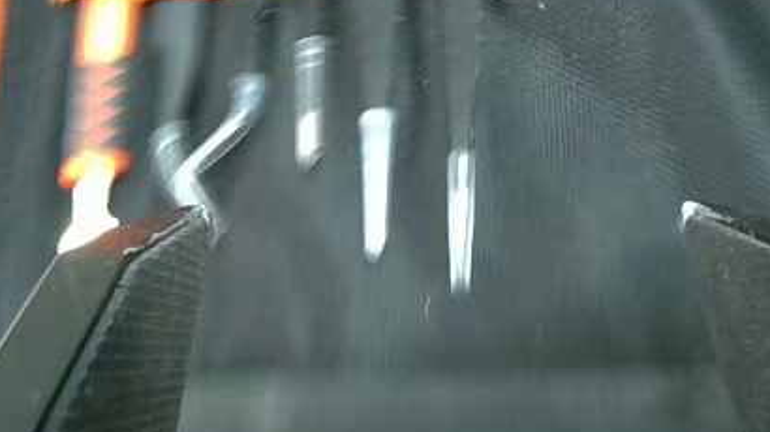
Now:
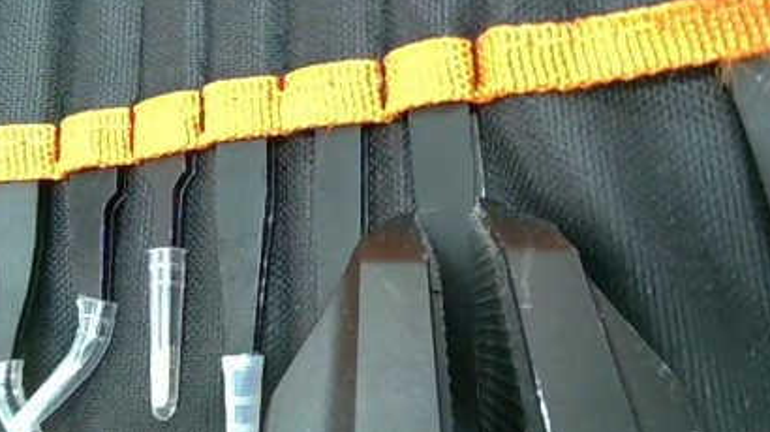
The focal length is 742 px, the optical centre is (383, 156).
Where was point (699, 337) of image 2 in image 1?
[750, 56]
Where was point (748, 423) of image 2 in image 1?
out of view
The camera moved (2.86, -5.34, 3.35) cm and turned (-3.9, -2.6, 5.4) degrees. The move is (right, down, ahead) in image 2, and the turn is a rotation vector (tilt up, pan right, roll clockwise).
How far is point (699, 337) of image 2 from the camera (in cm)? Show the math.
In image 1: (750, 56)
Lens distortion: small
With the camera's turn undone = (750, 56) rotated by (3.9, 2.6, -5.4) degrees = (784, -36)
Shift in y = -36 − 337 = -373 px
Pixels from centre = -36 − 156 = -192 px
Depth = (focal length × move down − pixels from centre × move ahead) / shift = (742 × (-5.34) − (-192) × 3.35) / (-373) = (-3962.28 − (-643.2)) / (-373) = -3319.08 / (-373) = 8.9 cm
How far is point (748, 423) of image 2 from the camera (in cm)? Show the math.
In image 1: out of view, so can't triangulate
Estimated depth ≈ 8.5 cm
